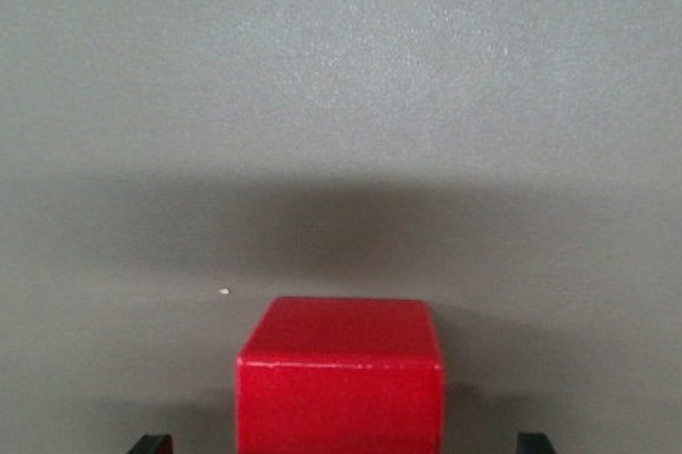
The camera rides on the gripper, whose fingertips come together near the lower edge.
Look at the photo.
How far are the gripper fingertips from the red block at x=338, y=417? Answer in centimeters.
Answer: The red block at x=338, y=417 is 3.2 centimeters away.
